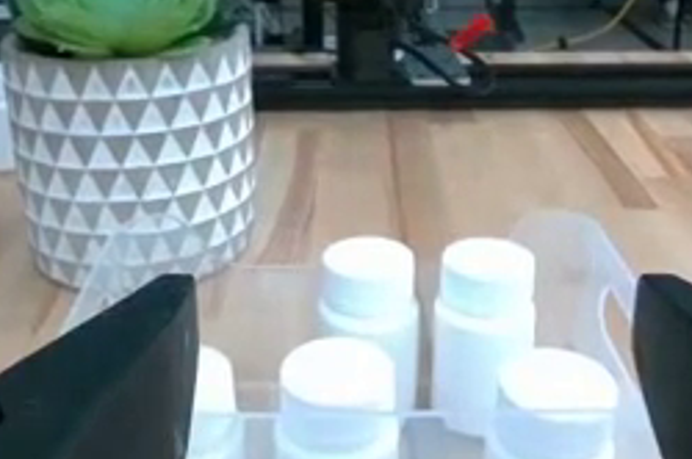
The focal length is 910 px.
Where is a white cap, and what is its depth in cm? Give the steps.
Location: (488, 266)
Edge pixels: (441, 277), (532, 277)
Size in pixels = 532 - 441 = 91 px
Physical size: about 3.3 cm
Distance from the camera = focal length * physical size / size in pixels = 910 * 3.3 / 91 = 33.0 cm
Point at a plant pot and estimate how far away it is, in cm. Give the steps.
Location: (131, 128)
Edge pixels: (14, 163), (252, 152)
Size in pixels = sqrt((252 - 14)^2 + (163 - 152)^2) = 238 px
Physical size: about 12.2 cm
Distance from the camera = focal length * physical size / size in pixels = 910 * 12.2 / 238 = 46.6 cm
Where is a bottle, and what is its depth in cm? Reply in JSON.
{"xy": [552, 438], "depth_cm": 24.7}
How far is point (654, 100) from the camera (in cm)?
76.6
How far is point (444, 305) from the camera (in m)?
0.340
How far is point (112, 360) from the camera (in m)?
0.080
